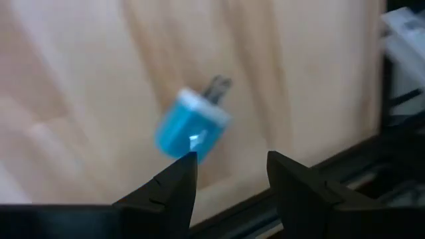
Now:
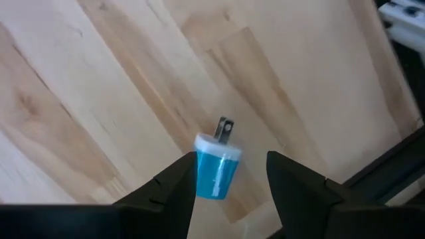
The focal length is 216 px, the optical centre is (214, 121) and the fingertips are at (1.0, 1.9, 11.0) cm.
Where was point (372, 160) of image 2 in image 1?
[329, 156]
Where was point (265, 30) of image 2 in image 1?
out of view
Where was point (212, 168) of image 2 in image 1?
[195, 128]
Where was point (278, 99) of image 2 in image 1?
[274, 74]
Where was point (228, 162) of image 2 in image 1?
[213, 126]
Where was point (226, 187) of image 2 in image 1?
[203, 153]
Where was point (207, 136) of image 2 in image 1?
[195, 93]
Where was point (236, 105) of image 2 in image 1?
[232, 67]
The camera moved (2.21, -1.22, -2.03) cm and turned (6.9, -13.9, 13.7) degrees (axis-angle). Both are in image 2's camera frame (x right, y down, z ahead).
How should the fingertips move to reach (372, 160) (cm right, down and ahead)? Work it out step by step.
Match in image 1: (329, 156)
Lens distortion: small
With the camera's turn undone = (329, 156) rotated by (-6.9, 13.9, -13.7) degrees = (422, 151)
Parallax in x = 422 - 372 = 50 px
Pixels from centre = 422 - 214 = 208 px
Depth = (focal length * move right - pixels from centre * move ahead) / parallax = (216 * 2.21 - 208 * (-2.03)) / 50 = (477.36 - (-422.24)) / 50 = 899.6 / 50 = 18.0 cm
Right of the camera: about 13.4 cm
Down from the camera: about 3.3 cm
Offset = (right, down, depth) - fingertips = (13.4, 3.3, 18.0) - (1.0, 1.9, 11.0) = (12.4, 1.4, 7.0) cm
Between the fingers? no
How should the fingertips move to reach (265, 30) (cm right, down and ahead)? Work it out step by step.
Match in image 1: out of view, so can't triangulate
Depth by eye: about 15.4 cm
Right of the camera = (x - centre x) * depth / focal length = (265 - 214) * 15.4 / 216 = 3.6 cm
Down from the camera = (y - centre y) * depth / focal length = (30 - 121) * 15.4 / 216 = -6.5 cm
Offset = (right, down, depth) - fingertips = (3.6, -6.5, 15.4) - (1.0, 1.9, 11.0) = (2.6, -8.4, 4.4) cm
Between the fingers? no
